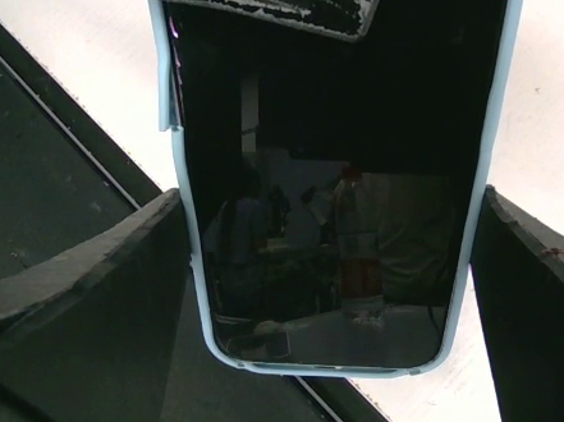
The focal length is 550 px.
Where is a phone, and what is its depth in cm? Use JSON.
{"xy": [352, 125], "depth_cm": 12.4}
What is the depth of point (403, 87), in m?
0.119
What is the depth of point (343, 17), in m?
0.107
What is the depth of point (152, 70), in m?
0.322
